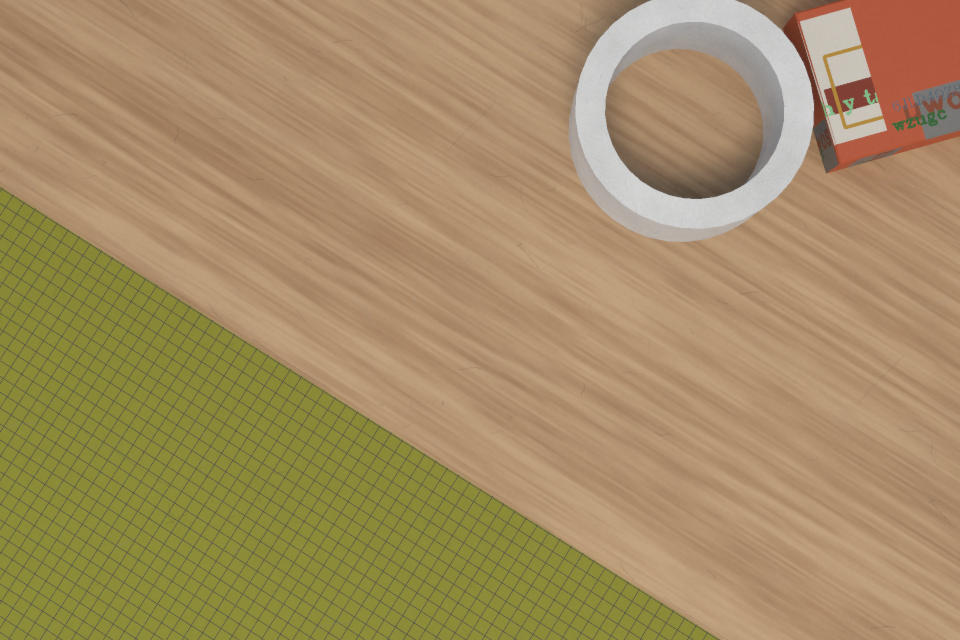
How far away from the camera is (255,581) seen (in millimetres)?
1375

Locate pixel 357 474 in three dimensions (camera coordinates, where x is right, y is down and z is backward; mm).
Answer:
(-110, 139, -1381)

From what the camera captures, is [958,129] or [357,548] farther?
[357,548]

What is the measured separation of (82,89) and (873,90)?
13.92 inches

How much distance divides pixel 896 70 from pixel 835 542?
21.0cm

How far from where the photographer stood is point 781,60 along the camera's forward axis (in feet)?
2.14

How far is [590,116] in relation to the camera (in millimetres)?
651

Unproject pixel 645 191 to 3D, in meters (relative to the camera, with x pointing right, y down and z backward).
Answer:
(0.070, -0.054, -0.649)

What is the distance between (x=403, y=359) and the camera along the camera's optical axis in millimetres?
692

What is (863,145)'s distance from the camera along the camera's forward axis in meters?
0.67

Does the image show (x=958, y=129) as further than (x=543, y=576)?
No

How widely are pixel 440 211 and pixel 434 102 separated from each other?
50 mm

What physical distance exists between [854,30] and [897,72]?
2.6cm

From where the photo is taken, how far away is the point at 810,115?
0.65m

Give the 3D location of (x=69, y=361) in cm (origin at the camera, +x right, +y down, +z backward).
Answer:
(-37.0, 3.7, -138.7)

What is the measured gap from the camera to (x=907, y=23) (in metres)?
0.67

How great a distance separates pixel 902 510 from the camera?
689 mm

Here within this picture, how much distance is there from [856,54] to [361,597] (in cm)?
83.4

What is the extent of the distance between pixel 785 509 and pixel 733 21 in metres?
0.22

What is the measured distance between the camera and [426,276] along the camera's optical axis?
2.280 ft
